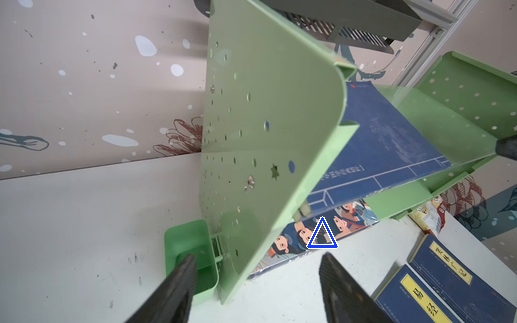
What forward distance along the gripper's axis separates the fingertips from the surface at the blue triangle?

I'd say 12.4 cm.

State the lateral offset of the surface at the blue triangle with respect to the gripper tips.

I'd say 9.4 cm to the right.

